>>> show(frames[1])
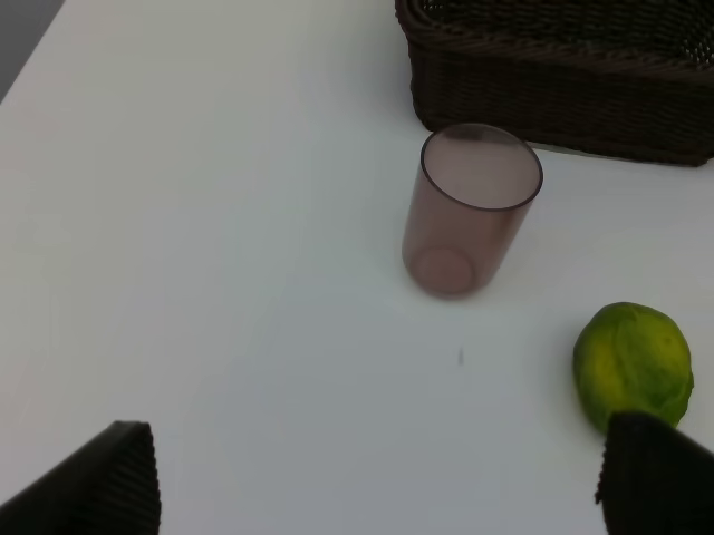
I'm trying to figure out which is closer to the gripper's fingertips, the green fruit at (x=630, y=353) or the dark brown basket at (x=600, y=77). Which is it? green fruit
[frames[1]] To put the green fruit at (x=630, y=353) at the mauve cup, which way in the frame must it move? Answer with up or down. up
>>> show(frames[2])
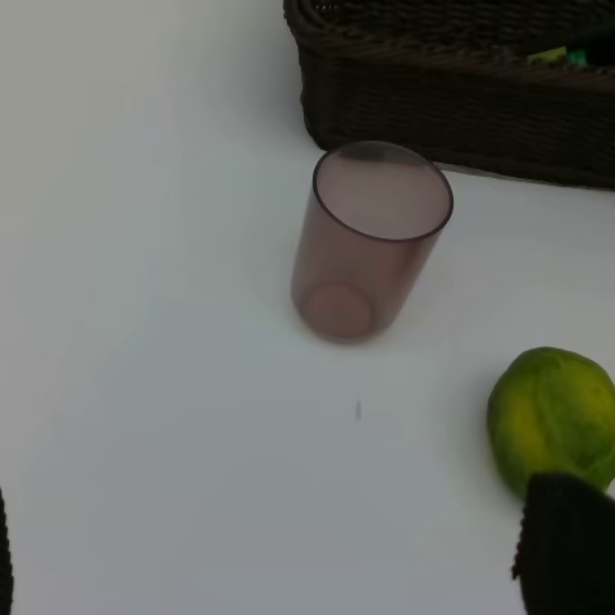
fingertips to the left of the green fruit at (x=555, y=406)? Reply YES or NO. YES
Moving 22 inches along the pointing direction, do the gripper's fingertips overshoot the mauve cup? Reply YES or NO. YES
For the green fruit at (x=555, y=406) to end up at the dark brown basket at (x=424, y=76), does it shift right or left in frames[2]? left
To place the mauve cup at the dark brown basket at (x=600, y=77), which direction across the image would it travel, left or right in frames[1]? right
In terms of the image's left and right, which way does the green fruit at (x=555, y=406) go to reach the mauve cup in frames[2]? left
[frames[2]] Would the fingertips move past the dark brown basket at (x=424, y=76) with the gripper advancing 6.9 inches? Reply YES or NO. NO
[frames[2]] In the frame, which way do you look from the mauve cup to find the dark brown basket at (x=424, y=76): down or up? up
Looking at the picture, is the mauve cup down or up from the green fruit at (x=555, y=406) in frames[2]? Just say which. up
